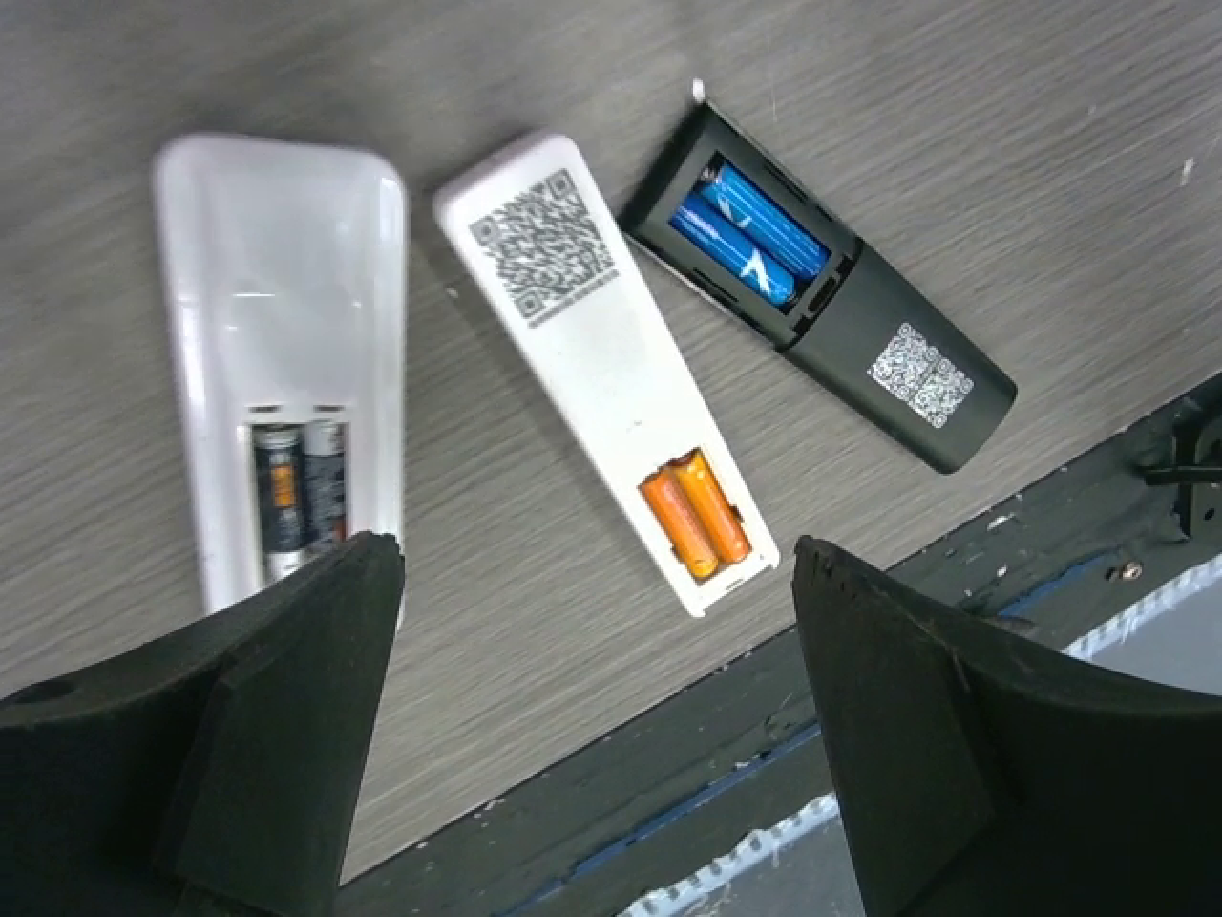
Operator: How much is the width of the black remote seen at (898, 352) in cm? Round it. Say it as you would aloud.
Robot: Four centimetres.
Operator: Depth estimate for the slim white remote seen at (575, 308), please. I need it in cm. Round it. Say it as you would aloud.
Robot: Eighteen centimetres.
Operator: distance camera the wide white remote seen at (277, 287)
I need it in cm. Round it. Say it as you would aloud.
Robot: Sixteen centimetres.
